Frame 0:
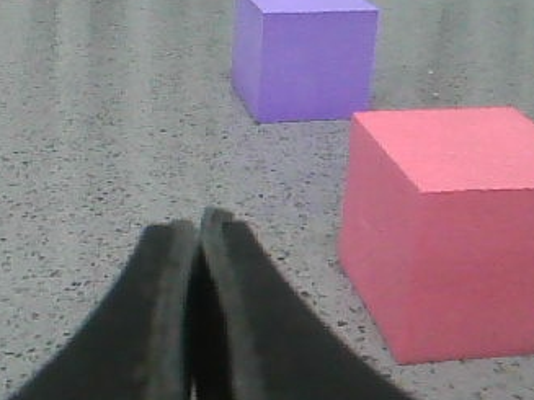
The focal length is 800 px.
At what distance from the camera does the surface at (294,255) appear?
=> around 30.5 centimetres
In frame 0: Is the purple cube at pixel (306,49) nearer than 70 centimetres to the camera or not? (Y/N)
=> Y
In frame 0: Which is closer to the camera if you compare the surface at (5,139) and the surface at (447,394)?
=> the surface at (447,394)
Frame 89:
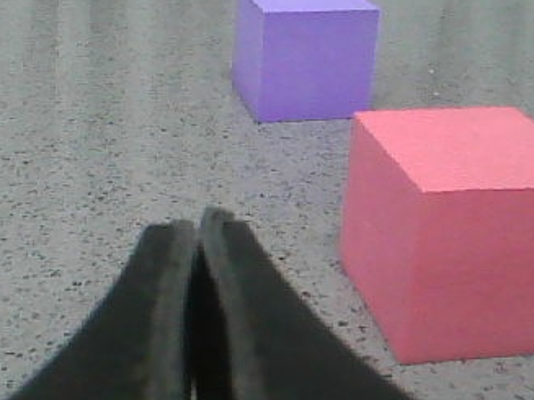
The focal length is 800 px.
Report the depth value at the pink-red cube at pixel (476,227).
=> around 23.8 centimetres
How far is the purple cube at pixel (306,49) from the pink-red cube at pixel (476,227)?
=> around 18.4 centimetres
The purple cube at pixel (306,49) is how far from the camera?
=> around 39.9 centimetres
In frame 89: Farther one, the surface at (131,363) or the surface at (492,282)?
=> the surface at (492,282)
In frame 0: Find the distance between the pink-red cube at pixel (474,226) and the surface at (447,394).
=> around 4.9 centimetres
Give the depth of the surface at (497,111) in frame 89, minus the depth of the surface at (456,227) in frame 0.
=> 4.7 centimetres
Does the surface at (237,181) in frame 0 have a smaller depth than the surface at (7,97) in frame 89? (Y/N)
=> Y
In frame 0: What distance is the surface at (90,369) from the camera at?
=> around 7.9 centimetres
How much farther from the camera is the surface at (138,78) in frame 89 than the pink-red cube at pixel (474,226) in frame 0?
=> 22.2 centimetres
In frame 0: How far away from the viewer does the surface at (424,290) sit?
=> around 24.6 centimetres
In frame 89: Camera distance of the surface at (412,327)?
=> around 25.2 centimetres
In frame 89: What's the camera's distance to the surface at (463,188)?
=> around 23.2 centimetres
